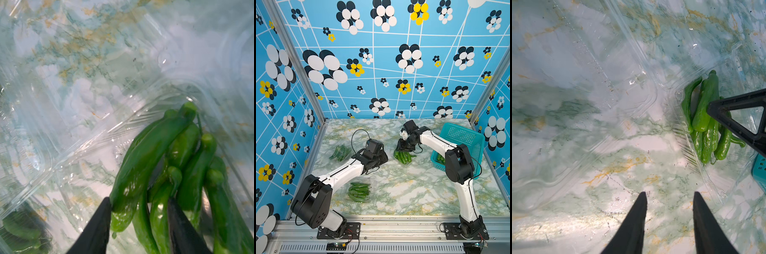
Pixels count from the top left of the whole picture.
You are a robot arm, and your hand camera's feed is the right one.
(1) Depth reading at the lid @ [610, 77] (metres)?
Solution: 0.18 meters
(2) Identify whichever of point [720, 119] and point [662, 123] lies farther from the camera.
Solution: point [662, 123]
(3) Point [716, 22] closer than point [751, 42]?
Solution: yep
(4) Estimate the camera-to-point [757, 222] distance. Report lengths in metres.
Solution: 0.31 meters
